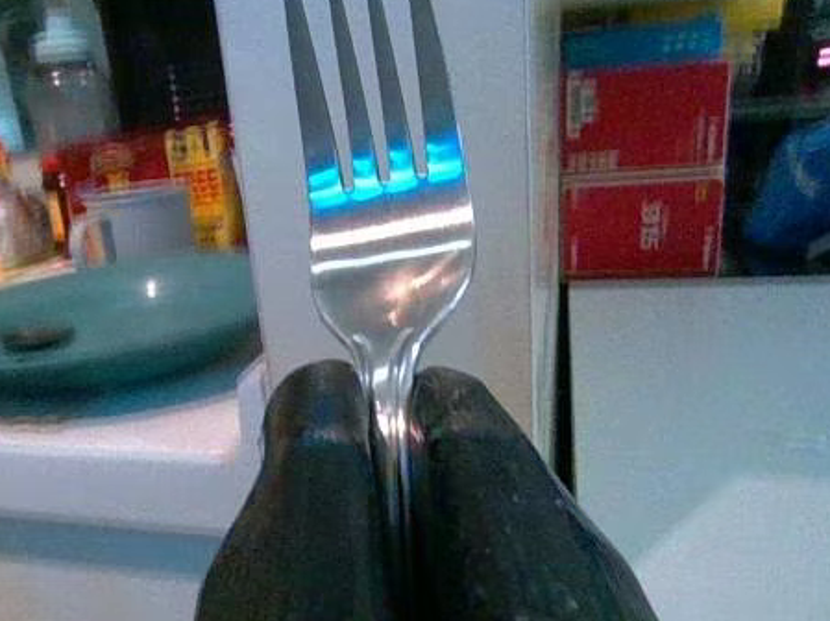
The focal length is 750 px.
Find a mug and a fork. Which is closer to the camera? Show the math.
Mug: pixel (145, 219), depth ≈ 54.5 cm
Fork: pixel (390, 241), depth ≈ 11.3 cm
Comparison: 11.3 < 54.5
Closer to the camera: fork
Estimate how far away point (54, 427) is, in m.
0.32
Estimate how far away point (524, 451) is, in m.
0.07
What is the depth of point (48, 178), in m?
0.76
